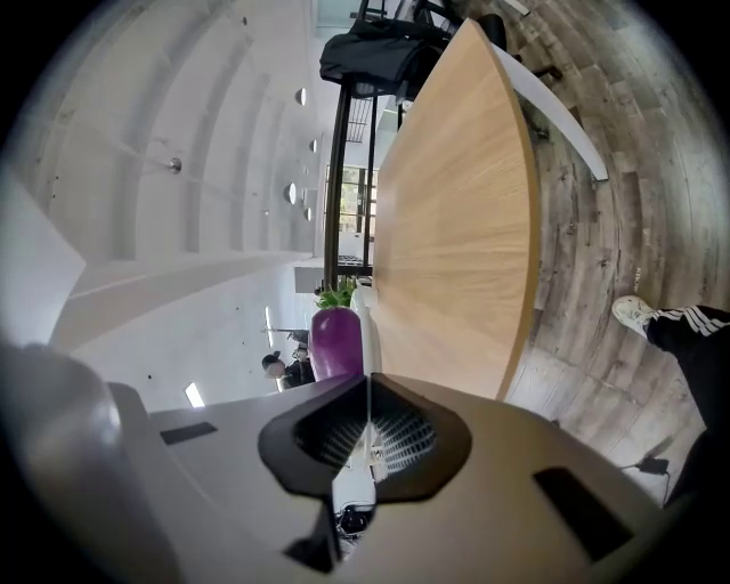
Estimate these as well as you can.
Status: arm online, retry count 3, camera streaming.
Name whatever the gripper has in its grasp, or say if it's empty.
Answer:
Nothing visible in its grasp
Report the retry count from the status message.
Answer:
3 retries
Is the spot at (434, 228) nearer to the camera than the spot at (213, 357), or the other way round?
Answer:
The spot at (434, 228)
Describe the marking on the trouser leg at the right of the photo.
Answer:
The black trouser leg has white stripes on it.
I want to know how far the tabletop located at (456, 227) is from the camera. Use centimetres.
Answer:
Approximately 23.3 cm
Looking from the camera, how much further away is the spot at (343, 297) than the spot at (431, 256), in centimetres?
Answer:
Approximately 35.5 cm
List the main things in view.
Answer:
Gripper, table, purple eggplant, person's leg and shoe, dark cloth item, wood-look floor
